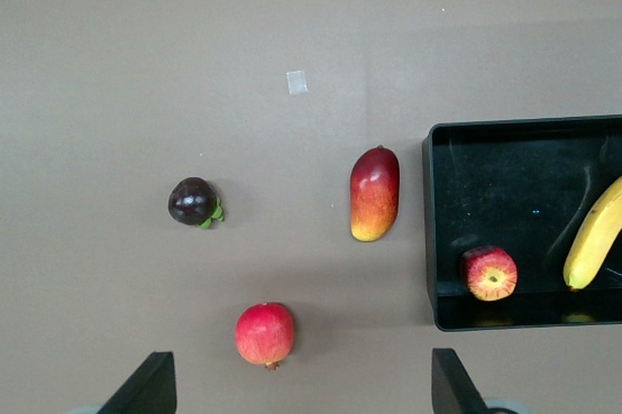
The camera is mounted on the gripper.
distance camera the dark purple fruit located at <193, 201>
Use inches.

Approximately 21.6 inches.

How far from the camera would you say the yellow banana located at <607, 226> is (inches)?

Approximately 21.7 inches.

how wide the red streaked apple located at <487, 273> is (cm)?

Approximately 6.4 centimetres.

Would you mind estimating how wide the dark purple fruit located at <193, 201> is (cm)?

Approximately 5.7 centimetres.

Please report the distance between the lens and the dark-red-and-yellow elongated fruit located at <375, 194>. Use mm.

Approximately 537 millimetres.

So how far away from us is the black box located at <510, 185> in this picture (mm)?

Approximately 587 millimetres.

